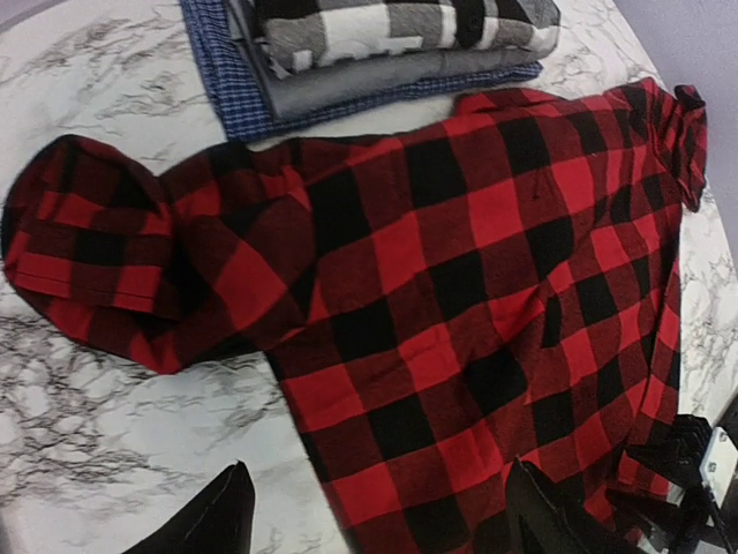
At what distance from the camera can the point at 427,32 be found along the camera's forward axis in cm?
21.1

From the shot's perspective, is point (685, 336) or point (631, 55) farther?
point (631, 55)

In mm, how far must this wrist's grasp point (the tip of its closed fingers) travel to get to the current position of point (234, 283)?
143

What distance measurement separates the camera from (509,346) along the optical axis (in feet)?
0.868

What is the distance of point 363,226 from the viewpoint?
0.724 ft

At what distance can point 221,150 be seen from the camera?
0.745 ft

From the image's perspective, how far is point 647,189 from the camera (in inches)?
13.98

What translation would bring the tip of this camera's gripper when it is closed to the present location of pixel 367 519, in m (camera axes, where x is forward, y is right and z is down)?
(0.144, -0.007, 0.110)

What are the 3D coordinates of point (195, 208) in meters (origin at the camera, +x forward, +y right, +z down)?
(0.222, -0.113, -0.048)

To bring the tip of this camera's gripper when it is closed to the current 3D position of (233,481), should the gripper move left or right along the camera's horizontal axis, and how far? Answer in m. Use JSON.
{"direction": "left", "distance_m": 0.036}

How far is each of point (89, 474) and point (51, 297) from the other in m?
0.122

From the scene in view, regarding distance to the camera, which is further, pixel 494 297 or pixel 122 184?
pixel 494 297

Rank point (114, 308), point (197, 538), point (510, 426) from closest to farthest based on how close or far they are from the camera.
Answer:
point (197, 538), point (114, 308), point (510, 426)

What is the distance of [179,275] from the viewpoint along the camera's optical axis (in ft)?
0.675

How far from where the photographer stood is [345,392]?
244 mm

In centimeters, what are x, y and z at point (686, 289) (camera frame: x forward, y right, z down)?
(37.3, 38.0, 0.5)

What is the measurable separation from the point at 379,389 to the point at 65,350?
0.217m

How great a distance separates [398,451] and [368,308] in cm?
10.3

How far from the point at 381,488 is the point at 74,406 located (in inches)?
8.56

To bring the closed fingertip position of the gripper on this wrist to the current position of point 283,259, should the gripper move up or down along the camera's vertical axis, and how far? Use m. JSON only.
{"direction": "up", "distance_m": 0.067}

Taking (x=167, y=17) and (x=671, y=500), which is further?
(x=671, y=500)

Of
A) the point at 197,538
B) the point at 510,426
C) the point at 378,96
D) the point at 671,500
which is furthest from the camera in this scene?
the point at 671,500

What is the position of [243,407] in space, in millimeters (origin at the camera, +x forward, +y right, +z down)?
(230, -84, 78)

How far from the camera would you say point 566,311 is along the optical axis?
0.299 metres

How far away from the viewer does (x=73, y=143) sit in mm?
176

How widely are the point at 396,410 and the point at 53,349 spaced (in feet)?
0.787

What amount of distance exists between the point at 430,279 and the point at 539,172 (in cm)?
11.4
